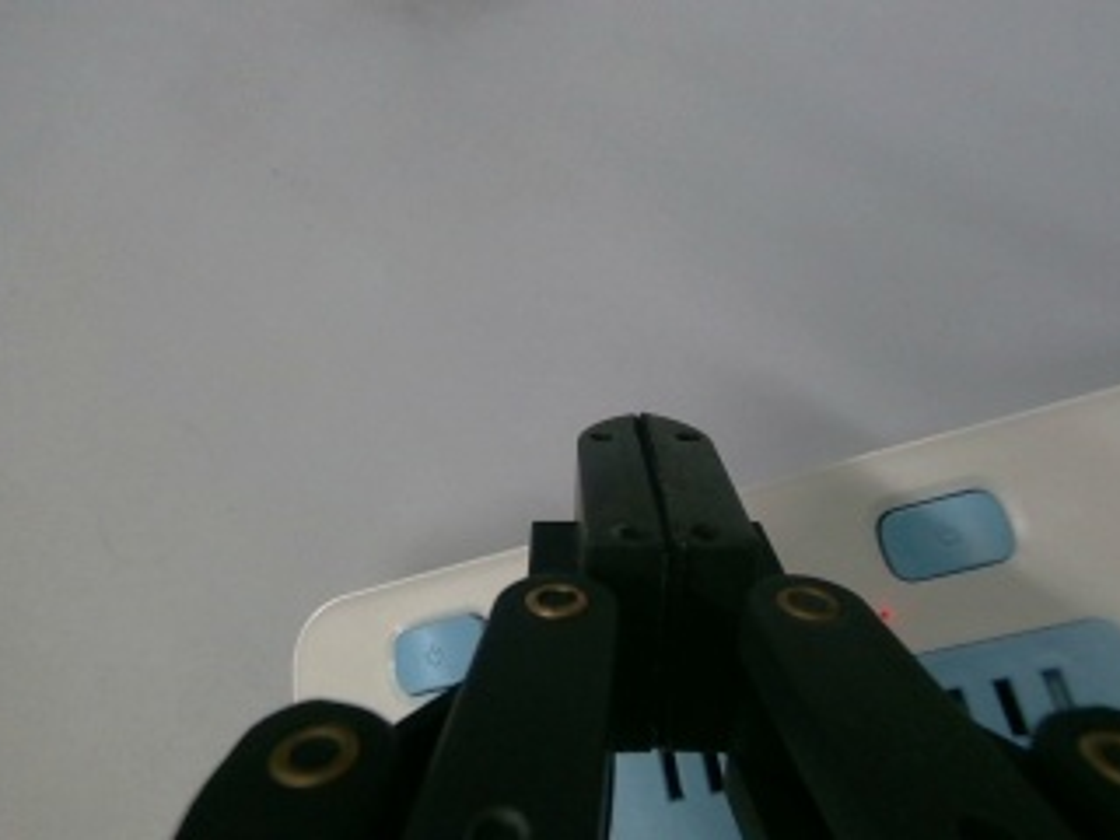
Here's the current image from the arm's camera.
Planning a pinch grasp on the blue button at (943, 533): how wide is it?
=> 0.010 m
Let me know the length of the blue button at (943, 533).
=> 0.018 m
